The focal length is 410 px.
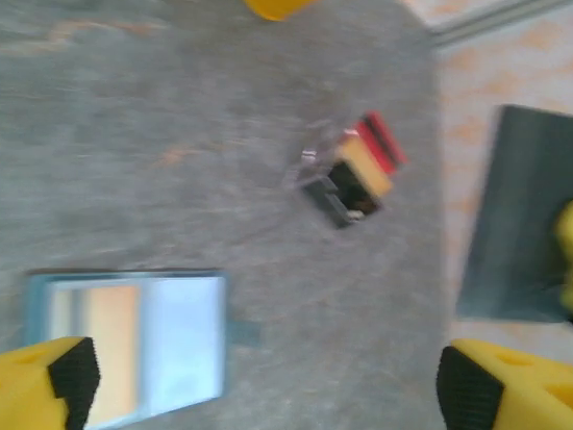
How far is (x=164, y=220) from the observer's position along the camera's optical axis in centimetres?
31.3

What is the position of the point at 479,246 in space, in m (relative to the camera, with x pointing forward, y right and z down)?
(0.172, 0.079, 0.013)

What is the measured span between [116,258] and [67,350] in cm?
21.5

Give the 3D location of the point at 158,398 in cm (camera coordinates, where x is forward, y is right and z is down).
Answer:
(28.9, -9.1, 13.1)

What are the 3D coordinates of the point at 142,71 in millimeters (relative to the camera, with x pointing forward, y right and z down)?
(305, -111, -110)

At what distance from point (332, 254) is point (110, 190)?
0.27 meters

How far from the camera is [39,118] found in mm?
248

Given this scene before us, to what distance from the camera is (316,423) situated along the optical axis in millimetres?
438

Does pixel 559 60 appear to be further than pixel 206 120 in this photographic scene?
Yes

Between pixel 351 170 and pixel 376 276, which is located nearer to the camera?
pixel 351 170

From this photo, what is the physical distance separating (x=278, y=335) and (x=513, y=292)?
25.9 cm

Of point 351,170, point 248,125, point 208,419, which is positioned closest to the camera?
point 208,419

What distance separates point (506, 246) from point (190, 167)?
24.0 cm

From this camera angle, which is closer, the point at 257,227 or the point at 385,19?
the point at 257,227

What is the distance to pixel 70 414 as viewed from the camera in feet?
0.27

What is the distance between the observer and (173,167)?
321 mm

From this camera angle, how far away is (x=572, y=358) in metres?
0.64

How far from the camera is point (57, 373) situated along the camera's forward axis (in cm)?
7.6

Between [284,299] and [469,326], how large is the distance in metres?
0.46

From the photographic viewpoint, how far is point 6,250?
9.08 inches

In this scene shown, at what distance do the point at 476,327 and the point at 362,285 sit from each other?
1.060 ft

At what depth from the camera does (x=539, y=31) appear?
28.69 inches

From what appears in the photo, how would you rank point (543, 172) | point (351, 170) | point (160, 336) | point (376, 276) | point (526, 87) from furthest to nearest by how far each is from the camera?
point (526, 87) > point (376, 276) > point (351, 170) > point (160, 336) > point (543, 172)
